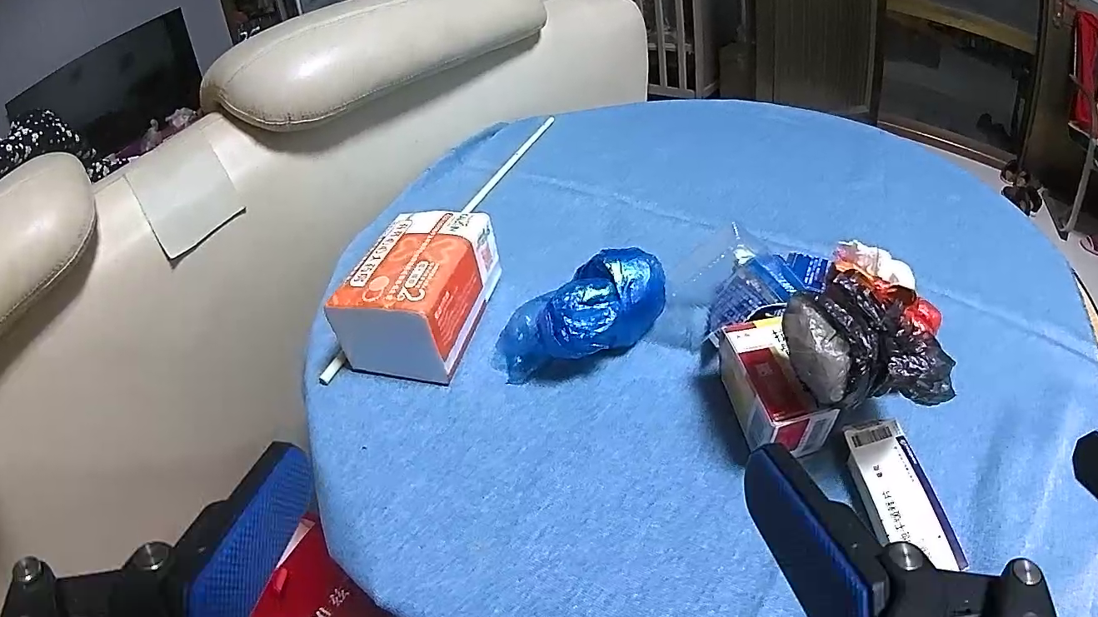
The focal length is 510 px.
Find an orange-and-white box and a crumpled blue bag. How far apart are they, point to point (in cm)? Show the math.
Orange-and-white box: at (413, 301), depth ≈ 34.6 cm
Crumpled blue bag: at (588, 309), depth ≈ 34.0 cm
Gap in the image plane ≈ 11.9 cm
Depth gap = 34.6 - 34.0 = 0.6 cm
Straight-line distance = sqrt(gap in the image plane^2 + depth gap^2) = sqrt(11.9^2 + 0.6^2) = 11.9 cm
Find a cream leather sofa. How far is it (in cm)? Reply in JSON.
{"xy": [192, 354], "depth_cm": 50.9}
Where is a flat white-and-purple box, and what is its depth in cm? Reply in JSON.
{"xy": [900, 492], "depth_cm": 22.7}
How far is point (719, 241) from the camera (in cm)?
47.2
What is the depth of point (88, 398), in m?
0.409
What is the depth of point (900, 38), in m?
1.890
